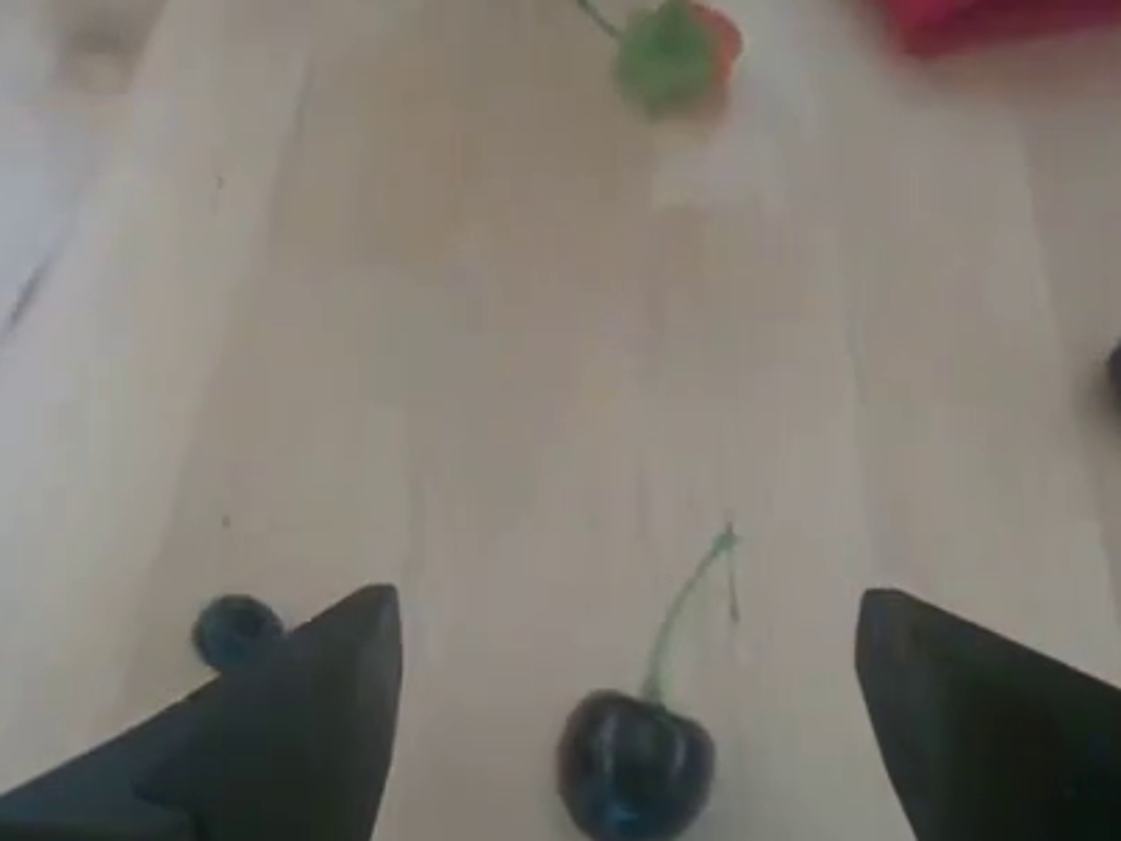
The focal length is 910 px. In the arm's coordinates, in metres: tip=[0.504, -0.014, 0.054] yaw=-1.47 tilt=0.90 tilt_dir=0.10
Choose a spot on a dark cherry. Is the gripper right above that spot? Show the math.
Dark cherry: pixel (634, 770)
Where the gripper would land: (592, 758)
Error right in the picture ≈ 0.007 m
Error up in the picture ≈ -0.002 m
Picture right, in the arm's axes = (cos(yaw), sin(yaw)) = (cos(-1.47), sin(-1.47)) = (0.101, -0.995)
Picture up, in the arm's axes = (-sin(yaw), cos(yaw)) = (0.995, 0.101)
Move = error right × picture right + error up × picture up = 0.007 × (0.101, -0.995) + (-0.002) × (0.995, 0.101) = (-0.001, -0.007) m
Target = tip + move = (0.504, -0.014) + (-0.001, -0.007) = (0.503, -0.021) m
Length of the move = √((-0.001)² + (-0.007)²) = 0.007 m
Lined up (within 0.02 m)? 0.007 < 0.02, so yes
